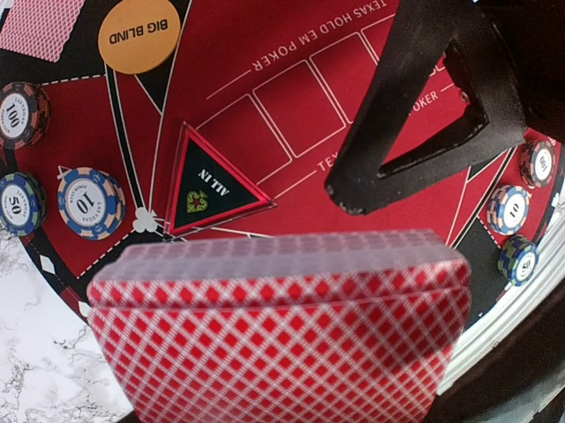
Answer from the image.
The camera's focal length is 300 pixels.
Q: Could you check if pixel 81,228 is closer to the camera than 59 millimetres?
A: No
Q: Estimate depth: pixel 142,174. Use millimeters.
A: Approximately 155 millimetres
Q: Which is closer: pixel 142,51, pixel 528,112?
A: Pixel 528,112
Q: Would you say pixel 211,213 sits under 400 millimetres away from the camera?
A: Yes
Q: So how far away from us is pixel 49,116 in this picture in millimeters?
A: Approximately 133 millimetres
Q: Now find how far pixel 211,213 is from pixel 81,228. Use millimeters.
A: Approximately 79 millimetres
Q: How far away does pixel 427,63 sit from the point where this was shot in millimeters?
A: Approximately 67 millimetres
